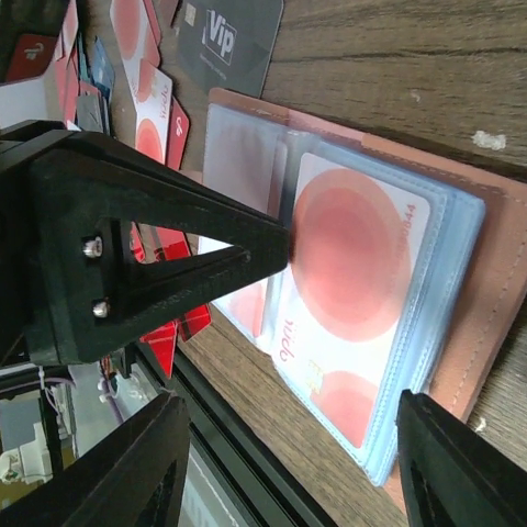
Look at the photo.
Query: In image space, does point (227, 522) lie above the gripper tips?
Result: No.
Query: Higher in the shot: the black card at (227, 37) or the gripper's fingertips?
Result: In the shot, the black card at (227, 37) appears higher than the gripper's fingertips.
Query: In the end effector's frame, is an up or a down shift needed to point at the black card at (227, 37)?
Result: It's up in the gripper's frame.
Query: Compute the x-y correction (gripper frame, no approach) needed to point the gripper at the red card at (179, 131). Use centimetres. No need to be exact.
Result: Go 6cm to the left and 4cm up.
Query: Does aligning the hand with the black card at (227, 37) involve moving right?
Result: No.
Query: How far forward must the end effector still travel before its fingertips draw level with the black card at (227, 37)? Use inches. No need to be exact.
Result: Looks like 5in.
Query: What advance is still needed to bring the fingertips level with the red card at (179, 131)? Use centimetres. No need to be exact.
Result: 18cm.
